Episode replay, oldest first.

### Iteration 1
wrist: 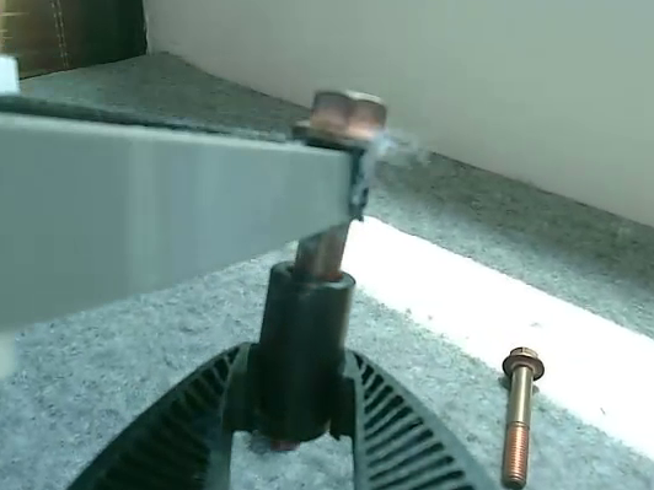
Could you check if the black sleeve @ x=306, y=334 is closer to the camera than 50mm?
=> no
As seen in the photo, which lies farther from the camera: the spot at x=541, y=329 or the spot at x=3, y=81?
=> The farther one is the spot at x=541, y=329.
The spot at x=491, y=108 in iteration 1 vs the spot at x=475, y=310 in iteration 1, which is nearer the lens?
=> Should be the spot at x=475, y=310 in iteration 1.

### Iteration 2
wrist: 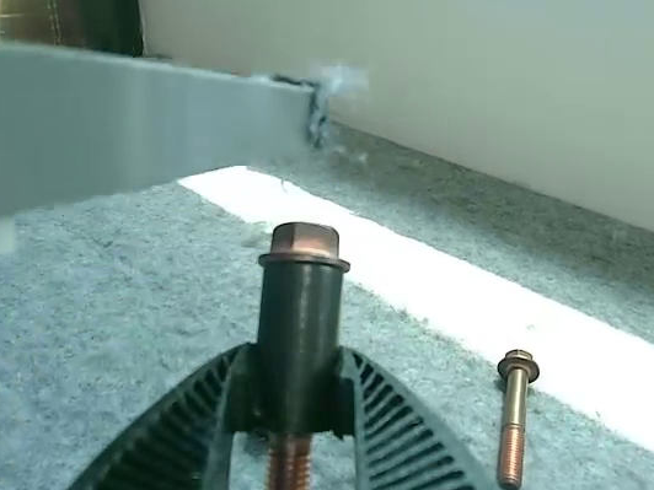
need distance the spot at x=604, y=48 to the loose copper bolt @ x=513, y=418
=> My estimate is 288mm.
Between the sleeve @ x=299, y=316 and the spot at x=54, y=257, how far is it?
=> Around 286mm, point to point.
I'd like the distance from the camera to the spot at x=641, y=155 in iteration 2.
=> Close to 415mm.

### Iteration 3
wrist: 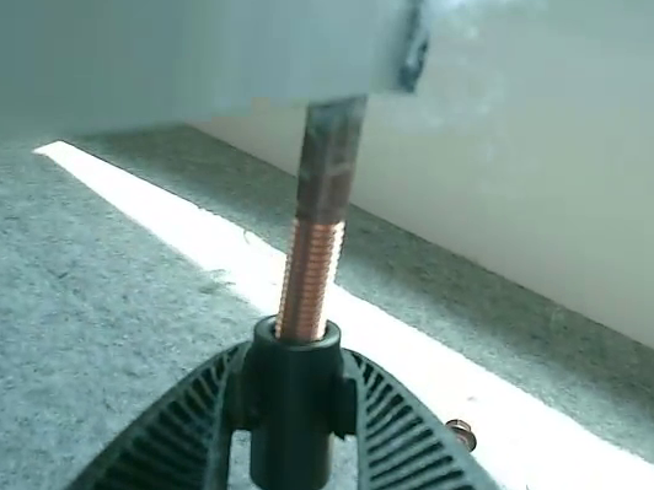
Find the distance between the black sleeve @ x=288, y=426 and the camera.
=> Around 116mm.
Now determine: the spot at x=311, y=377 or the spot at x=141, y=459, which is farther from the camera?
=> The spot at x=311, y=377 is further away.
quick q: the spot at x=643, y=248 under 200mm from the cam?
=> no
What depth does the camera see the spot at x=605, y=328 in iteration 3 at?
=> Somewhere near 446mm.

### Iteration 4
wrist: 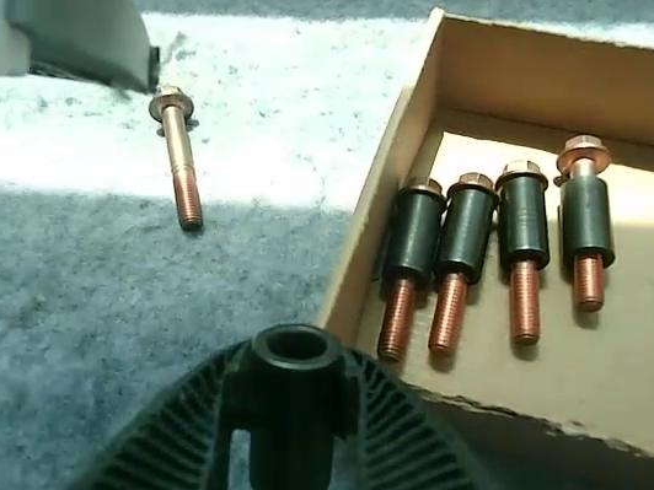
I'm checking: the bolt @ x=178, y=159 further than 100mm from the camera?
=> yes
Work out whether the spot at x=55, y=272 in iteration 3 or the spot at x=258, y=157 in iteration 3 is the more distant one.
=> The spot at x=258, y=157 in iteration 3, it's more distant.
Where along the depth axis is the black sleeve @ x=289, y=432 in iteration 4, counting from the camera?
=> 114mm or so.
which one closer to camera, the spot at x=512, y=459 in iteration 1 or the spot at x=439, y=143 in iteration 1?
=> The nearer one is the spot at x=512, y=459 in iteration 1.
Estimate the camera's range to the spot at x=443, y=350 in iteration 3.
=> About 376mm.
